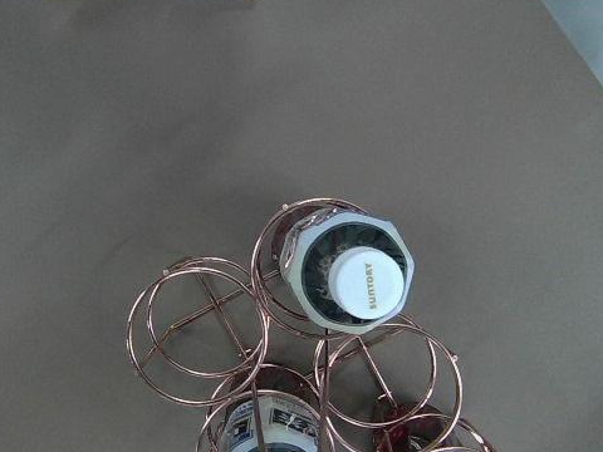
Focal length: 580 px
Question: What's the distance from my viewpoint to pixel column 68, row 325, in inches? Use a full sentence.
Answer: The z-distance from the camera to pixel column 68, row 325 is 17.9 inches.

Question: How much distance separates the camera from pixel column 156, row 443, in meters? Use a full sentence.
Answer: Pixel column 156, row 443 lies at roughly 0.461 meters from the camera.

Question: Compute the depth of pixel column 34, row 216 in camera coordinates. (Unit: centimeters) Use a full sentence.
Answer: Relative to the camera, pixel column 34, row 216 sits at a depth of 45.0 centimeters.

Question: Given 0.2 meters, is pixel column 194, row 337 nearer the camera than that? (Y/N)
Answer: N

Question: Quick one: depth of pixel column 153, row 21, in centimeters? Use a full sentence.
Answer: From the viewpoint of this photo, pixel column 153, row 21 is 45.1 centimeters away.

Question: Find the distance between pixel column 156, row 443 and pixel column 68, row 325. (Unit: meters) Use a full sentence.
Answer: The estimated distance from pixel column 68, row 325 to pixel column 156, row 443 is 0.119 meters.

